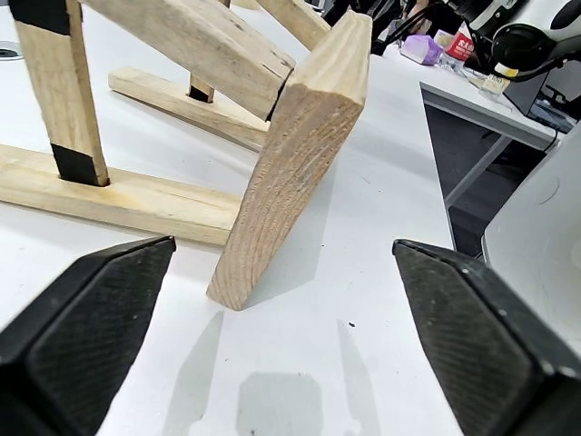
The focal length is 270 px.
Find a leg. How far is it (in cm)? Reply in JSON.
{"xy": [320, 106], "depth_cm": 9.1}
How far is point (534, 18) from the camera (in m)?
0.259
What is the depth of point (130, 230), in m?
0.190
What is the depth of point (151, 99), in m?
0.295
